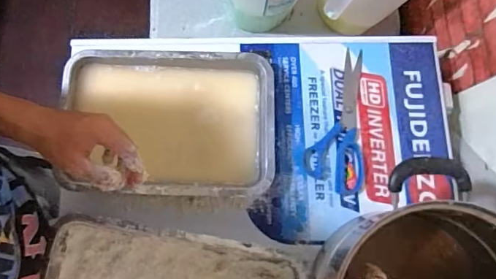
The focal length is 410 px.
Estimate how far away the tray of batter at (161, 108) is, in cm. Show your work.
Edge pixels: (62, 107), (274, 107)
Real size across the view: about 30.7 cm
Size in pixels = 274 - 62 = 212 px
Distance from the camera = focal length * real size / size in pixels = 410 * 30.7 / 212 = 59.4 cm
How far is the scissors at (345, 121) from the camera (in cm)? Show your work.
Edge pixels: (347, 48), (348, 196)
Real size across the view: about 22.2 cm
Size in pixels = sqrt((348 - 347)^2 + (196 - 48)^2) = 148 px
Distance from the camera = focal length * real size / size in pixels = 410 * 22.2 / 148 = 61.5 cm
